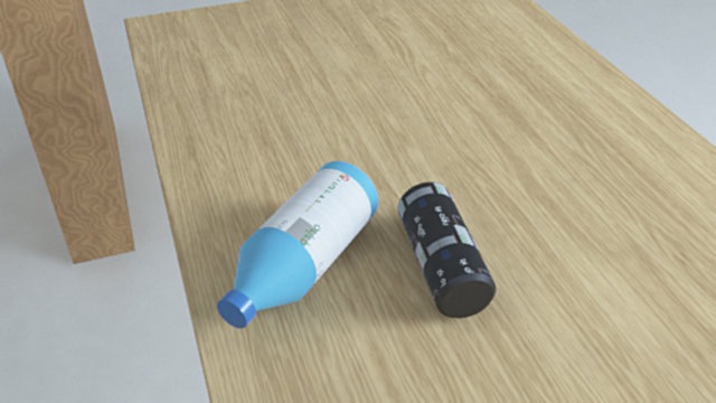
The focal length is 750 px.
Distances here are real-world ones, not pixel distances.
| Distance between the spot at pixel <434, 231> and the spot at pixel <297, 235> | 12.2 centimetres |
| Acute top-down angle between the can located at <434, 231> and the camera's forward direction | 12° |
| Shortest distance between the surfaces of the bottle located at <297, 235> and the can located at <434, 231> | 1.9 centimetres |
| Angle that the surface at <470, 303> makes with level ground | 90° |
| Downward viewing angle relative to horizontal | 39° |
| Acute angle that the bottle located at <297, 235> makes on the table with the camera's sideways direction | 60° |
